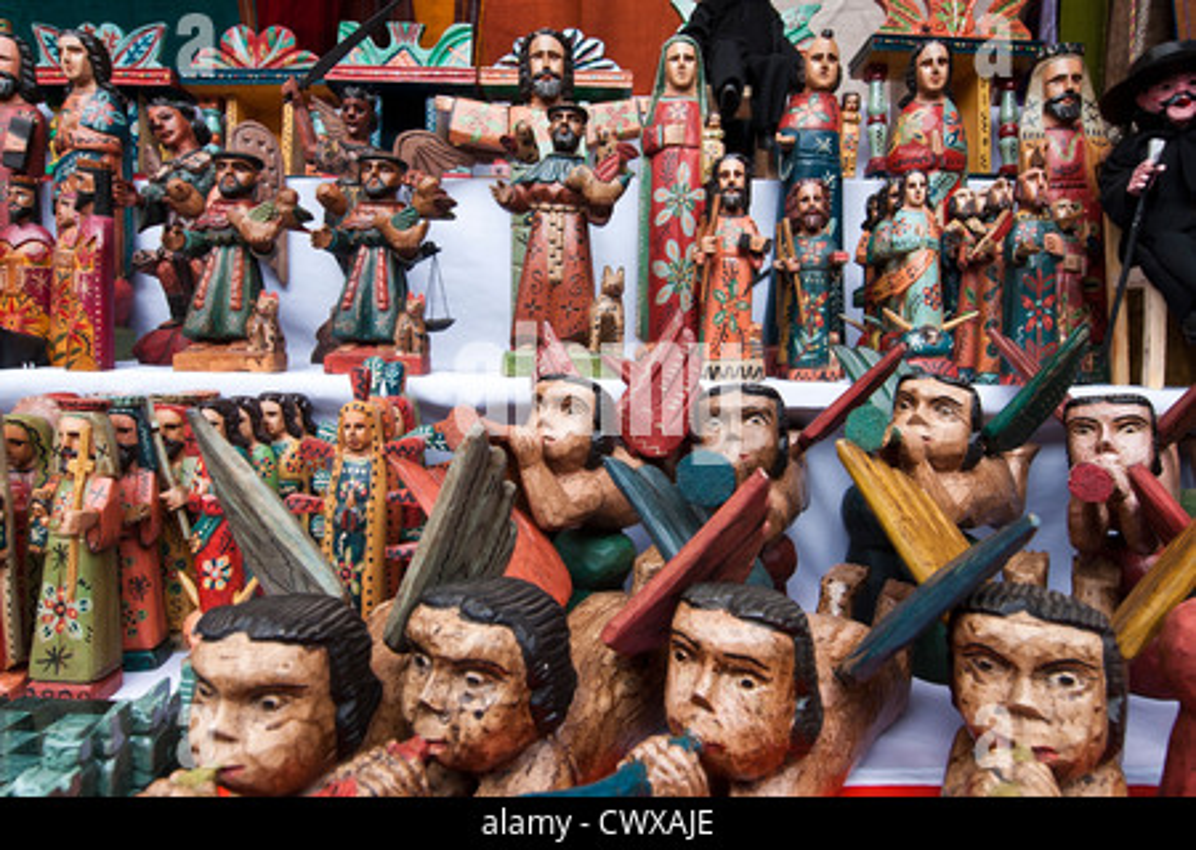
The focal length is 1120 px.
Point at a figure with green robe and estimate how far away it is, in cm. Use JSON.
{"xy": [81, 561], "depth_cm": 83.7}
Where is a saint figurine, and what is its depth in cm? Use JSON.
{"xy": [673, 189], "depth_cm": 109.7}
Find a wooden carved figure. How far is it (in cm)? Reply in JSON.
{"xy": [1072, 160], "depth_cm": 110.4}
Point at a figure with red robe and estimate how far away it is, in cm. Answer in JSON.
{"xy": [559, 232], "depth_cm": 104.3}
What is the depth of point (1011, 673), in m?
0.666
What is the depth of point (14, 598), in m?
0.846
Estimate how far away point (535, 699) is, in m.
0.673
